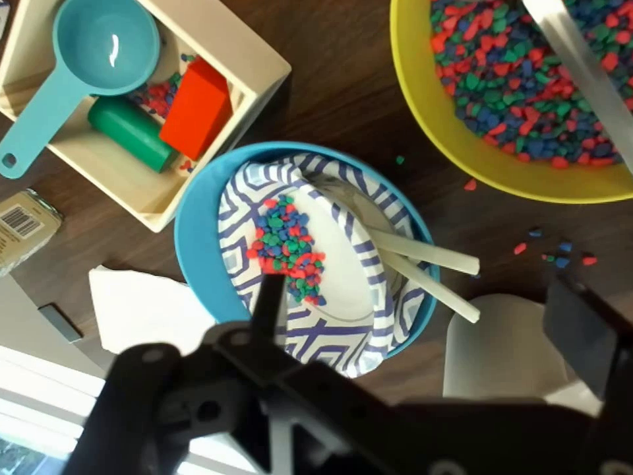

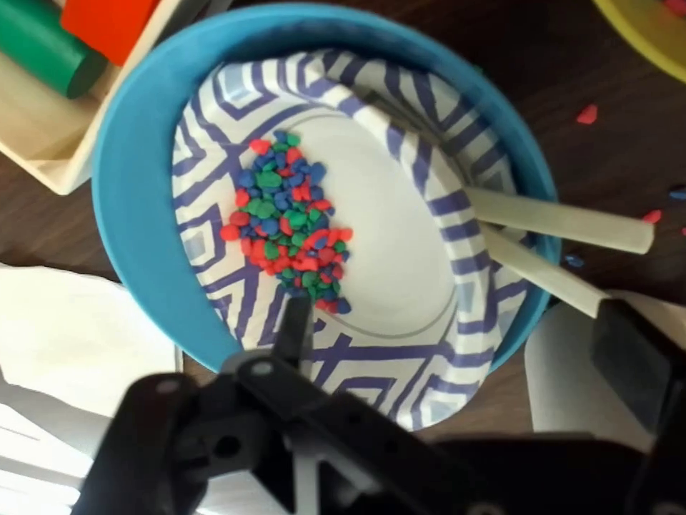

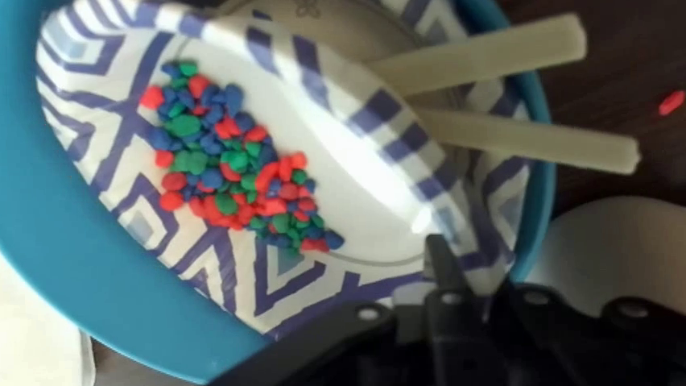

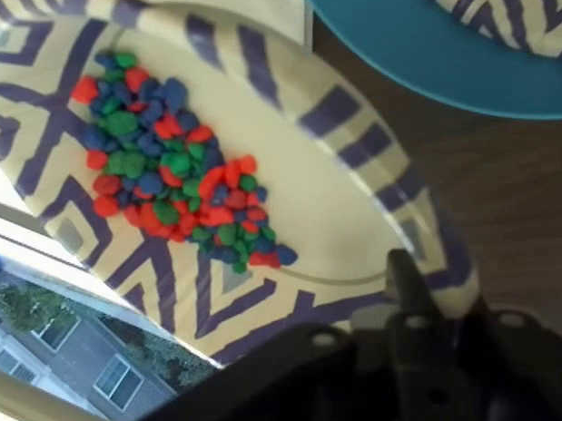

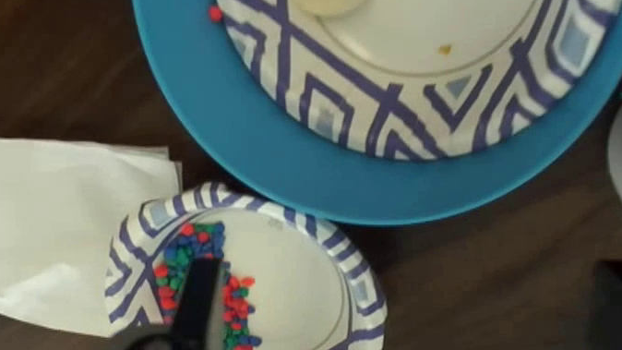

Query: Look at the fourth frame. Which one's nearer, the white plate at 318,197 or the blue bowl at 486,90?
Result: the white plate
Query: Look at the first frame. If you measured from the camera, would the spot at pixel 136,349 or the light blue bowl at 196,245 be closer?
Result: the spot at pixel 136,349
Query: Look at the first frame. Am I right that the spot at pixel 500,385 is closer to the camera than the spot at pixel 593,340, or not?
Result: nope
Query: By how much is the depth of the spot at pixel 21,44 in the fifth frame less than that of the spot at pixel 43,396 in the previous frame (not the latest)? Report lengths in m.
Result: 0.443 m
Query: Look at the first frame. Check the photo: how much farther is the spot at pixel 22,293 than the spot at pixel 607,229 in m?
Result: ~0.752 m
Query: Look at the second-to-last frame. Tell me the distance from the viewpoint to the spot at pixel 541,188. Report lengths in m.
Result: ~0.351 m
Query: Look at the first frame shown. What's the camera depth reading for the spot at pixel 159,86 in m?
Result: ~0.338 m
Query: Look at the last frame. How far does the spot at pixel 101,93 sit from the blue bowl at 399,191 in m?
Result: ~0.167 m
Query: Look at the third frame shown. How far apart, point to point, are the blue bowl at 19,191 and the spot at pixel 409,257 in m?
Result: ~0.127 m
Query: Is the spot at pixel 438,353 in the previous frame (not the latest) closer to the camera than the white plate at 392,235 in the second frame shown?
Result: yep
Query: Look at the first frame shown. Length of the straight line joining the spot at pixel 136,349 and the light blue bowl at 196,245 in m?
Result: ~0.234 m
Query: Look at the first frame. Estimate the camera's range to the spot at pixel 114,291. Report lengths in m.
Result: ~0.461 m
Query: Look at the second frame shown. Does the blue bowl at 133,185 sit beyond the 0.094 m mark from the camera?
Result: yep
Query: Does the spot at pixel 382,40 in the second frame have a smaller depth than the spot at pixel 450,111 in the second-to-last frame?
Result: yep
